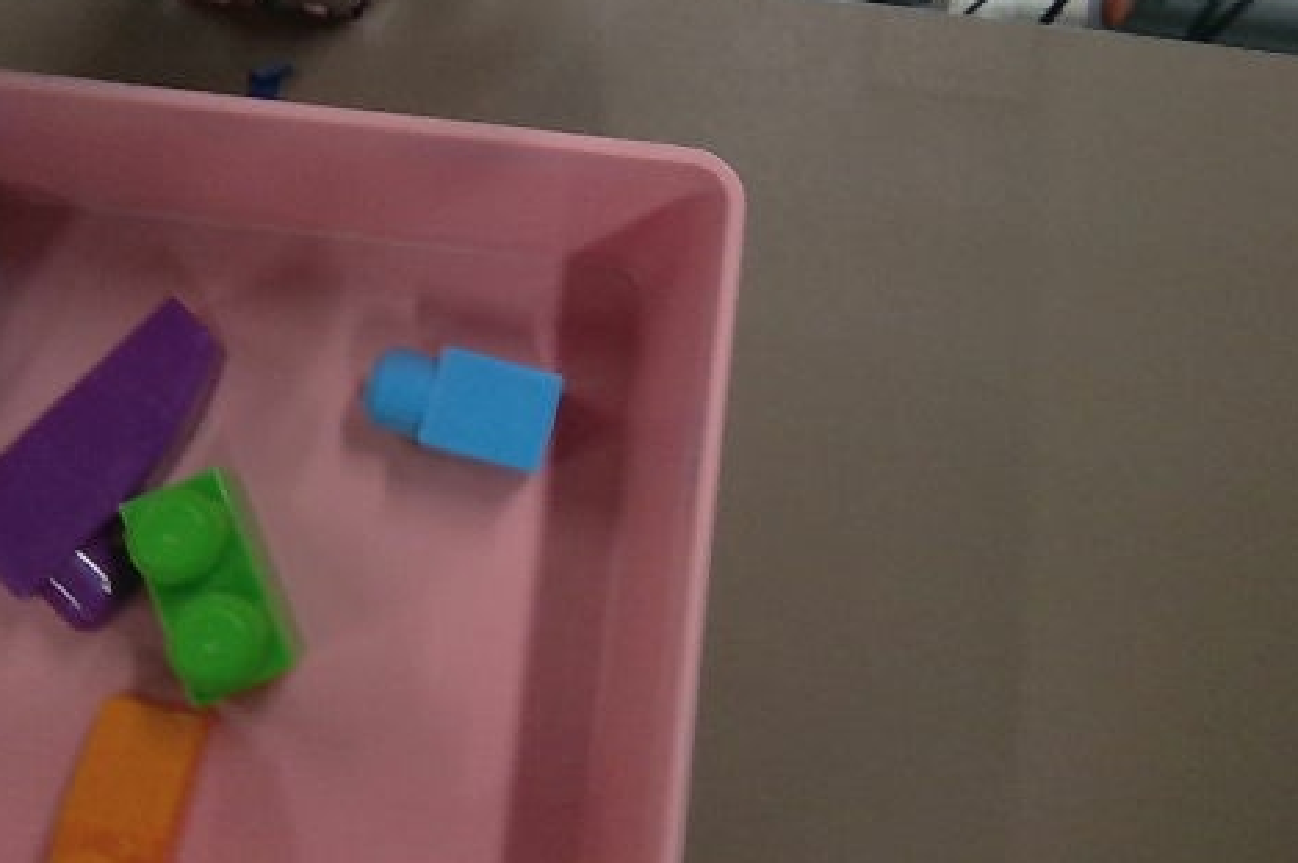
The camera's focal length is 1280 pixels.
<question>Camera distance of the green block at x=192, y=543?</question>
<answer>The depth is 368 millimetres.</answer>
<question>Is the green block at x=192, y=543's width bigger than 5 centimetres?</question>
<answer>no</answer>
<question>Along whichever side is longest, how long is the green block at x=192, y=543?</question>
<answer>Roughly 64 millimetres at its longest.</answer>
